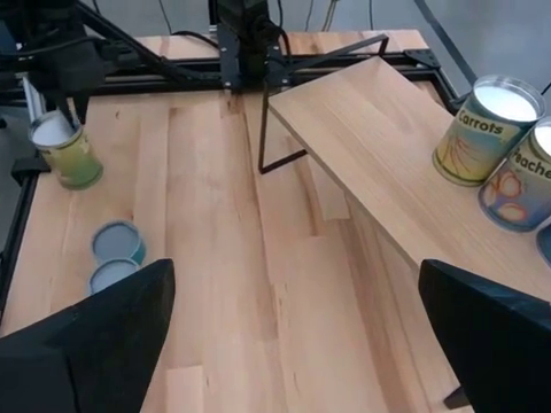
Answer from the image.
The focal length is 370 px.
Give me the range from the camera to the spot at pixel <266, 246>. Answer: approximately 527 millimeters
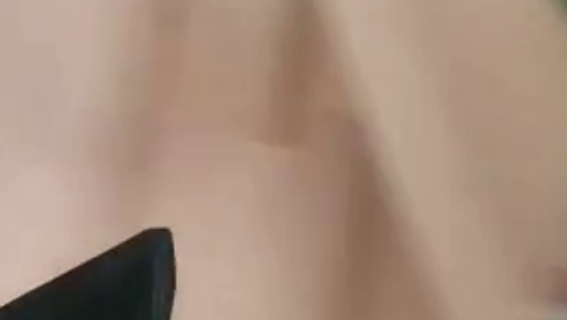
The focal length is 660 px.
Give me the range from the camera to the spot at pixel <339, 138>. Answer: approximately 408 millimeters
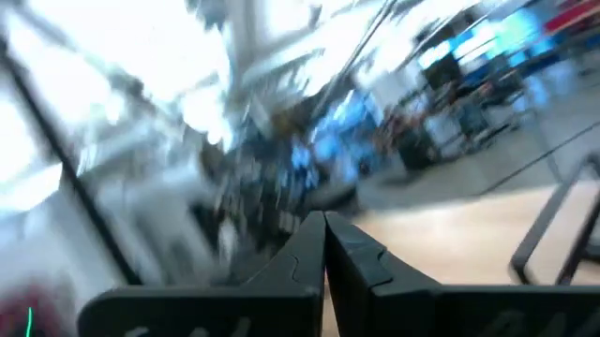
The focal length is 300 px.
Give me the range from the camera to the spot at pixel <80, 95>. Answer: approximately 2958 millimeters
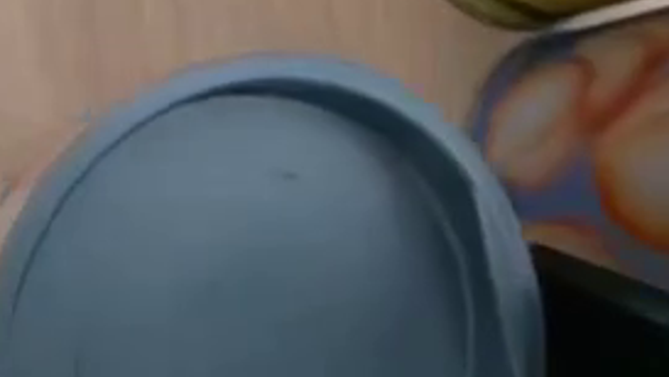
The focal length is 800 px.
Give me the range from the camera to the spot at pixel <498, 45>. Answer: approximately 173 millimeters
